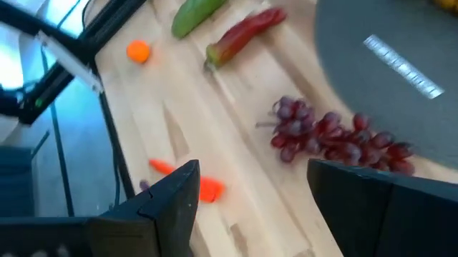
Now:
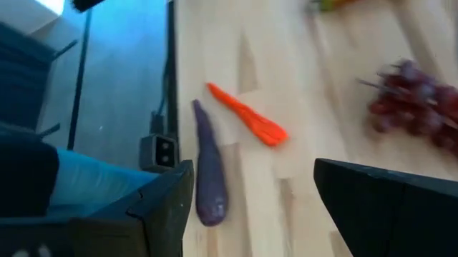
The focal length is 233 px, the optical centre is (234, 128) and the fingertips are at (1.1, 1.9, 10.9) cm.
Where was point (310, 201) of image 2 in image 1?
[259, 238]
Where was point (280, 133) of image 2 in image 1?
[216, 185]
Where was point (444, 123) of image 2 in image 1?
[323, 144]
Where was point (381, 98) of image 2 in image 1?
[277, 133]
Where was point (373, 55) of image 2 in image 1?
[267, 94]
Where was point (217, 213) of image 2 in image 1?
out of view
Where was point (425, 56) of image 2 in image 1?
[305, 83]
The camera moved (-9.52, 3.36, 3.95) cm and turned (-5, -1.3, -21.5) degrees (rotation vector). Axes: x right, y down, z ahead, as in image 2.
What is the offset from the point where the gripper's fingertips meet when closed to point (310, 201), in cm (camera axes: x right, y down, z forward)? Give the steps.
Same point in image 1: (259, 238)
Lens distortion: small
Without the rotation = (259, 238) rotated by (5, 1.3, 21.5) degrees = (226, 217)
Shift in x = 226 - 310 = -84 px
Pixels from centre = 226 - 234 = -8 px
Depth = (focal length * move right - pixels from centre * move ahead) / shift = (233 * (-9.52) - (-8) * 3.95) / (-84) = (-2218.16 - (-31.6)) / (-84) = -2186.56 / (-84) = 26.0 cm
Right of the camera = (x - centre x) * depth / focal length = (310 - 234) * 26.0 / 233 = 8.5 cm
Down from the camera = (y - centre y) * depth / focal length = (201 - 128) * 26.0 / 233 = 8.1 cm
From the fingertips = (right, down, depth) - fingertips = (8.5, 8.1, 26.0) - (1.1, 1.9, 10.9) = (7.4, 6.2, 15.1) cm
Would the fingertips close on that exact spot? no
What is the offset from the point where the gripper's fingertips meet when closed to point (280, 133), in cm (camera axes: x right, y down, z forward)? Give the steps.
Same point in image 1: (216, 185)
Lens distortion: small
Without the rotation = (216, 185) rotated by (5, 1.3, 21.5) degrees = (206, 155)
Shift in x = 206 - 280 = -74 px
Pixels from centre = 206 - 234 = -28 px
Depth = (focal length * move right - pixels from centre * move ahead) / shift = (233 * (-9.52) - (-28) * 3.95) / (-74) = (-2218.16 - (-110.6)) / (-74) = -2107.56 / (-74) = 28.5 cm
Right of the camera = (x - centre x) * depth / focal length = (280 - 234) * 28.5 / 233 = 5.6 cm
Down from the camera = (y - centre y) * depth / focal length = (133 - 128) * 28.5 / 233 = 0.6 cm
From the fingertips = (right, down, depth) - fingertips = (5.6, 0.6, 28.5) - (1.1, 1.9, 10.9) = (4.5, -1.3, 17.6) cm
Would the fingertips close on that exact spot? no
